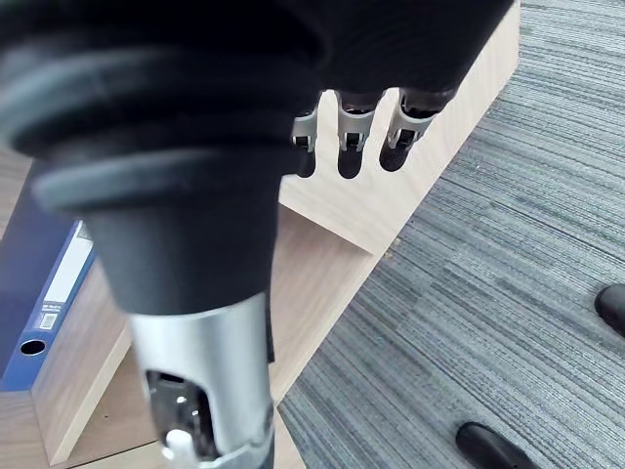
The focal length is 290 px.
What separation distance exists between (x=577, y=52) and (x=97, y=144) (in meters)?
0.784

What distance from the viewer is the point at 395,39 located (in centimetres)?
6.2

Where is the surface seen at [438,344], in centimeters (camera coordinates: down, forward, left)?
(18.5, 54.9, -25.3)

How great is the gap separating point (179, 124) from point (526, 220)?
62.4 centimetres

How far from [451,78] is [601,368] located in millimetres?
575

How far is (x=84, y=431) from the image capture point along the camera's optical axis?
369 mm

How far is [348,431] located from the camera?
60.1 cm

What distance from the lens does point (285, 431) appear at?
61.3cm

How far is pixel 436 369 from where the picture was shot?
542 mm

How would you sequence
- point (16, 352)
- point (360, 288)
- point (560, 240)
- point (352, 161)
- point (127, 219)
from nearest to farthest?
point (127, 219) → point (352, 161) → point (16, 352) → point (560, 240) → point (360, 288)

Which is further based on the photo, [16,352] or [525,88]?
[525,88]

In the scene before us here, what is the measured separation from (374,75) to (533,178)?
59.9cm

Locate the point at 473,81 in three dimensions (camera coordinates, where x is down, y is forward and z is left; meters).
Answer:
(-0.262, 0.465, -0.270)

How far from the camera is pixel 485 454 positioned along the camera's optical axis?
460 mm

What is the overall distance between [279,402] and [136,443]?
35.3 cm

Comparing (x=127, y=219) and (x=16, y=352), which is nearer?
(x=127, y=219)

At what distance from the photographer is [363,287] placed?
0.648 m

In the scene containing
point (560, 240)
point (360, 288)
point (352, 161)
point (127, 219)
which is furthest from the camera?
point (360, 288)

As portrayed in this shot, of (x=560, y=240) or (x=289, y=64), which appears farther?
(x=560, y=240)

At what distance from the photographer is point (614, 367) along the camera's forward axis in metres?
0.415

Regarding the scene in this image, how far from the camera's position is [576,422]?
0.426 metres

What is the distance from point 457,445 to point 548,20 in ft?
2.658

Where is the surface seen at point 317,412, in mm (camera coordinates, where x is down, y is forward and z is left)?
(366, 642, -31)
